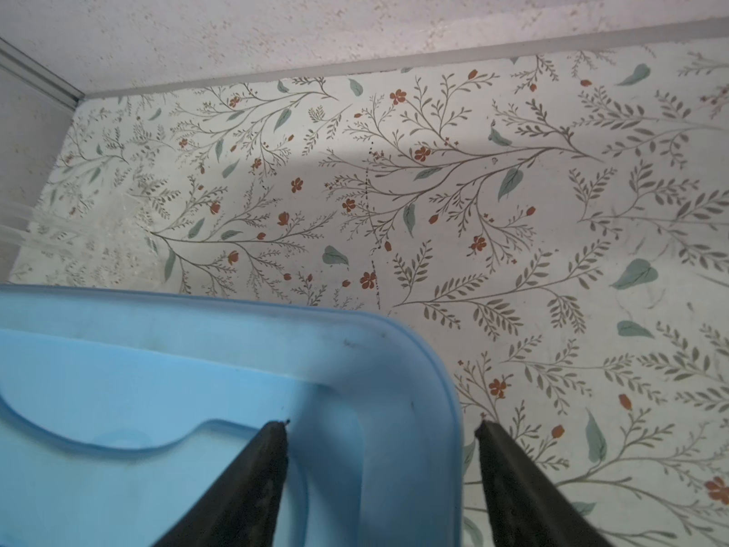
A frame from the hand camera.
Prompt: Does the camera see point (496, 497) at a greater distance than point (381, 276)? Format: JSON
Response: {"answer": false}

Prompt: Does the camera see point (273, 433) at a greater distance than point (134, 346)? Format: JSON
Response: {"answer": false}

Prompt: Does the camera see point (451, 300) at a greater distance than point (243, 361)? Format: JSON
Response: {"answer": true}

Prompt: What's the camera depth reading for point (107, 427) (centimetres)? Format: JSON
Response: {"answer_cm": 13}

